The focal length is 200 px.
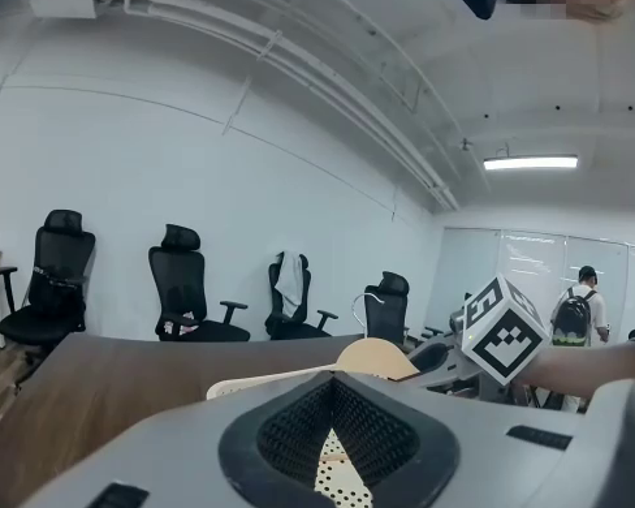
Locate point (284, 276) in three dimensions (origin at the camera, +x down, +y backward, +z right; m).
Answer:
(0.209, -1.807, -0.309)

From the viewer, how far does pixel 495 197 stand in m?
2.725

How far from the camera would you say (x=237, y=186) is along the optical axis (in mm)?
1715

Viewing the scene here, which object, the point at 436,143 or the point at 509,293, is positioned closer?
the point at 509,293

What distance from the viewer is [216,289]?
1.652 m

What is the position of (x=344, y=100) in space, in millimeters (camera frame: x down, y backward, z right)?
(-1542, -1729, 246)

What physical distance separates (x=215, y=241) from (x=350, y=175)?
1760mm

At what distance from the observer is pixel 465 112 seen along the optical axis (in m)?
2.211

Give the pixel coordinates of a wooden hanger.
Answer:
(375, 357)

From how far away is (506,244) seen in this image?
2456 millimetres

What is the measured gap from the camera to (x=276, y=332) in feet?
5.120

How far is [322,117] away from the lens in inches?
84.72

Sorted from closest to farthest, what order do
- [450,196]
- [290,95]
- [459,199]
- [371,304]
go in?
[371,304]
[290,95]
[450,196]
[459,199]

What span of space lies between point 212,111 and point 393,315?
2397 mm

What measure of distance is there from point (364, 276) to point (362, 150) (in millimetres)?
1736

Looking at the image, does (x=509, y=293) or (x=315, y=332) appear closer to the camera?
(x=509, y=293)

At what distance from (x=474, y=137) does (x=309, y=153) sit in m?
2.510

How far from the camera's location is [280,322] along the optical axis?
1577 mm
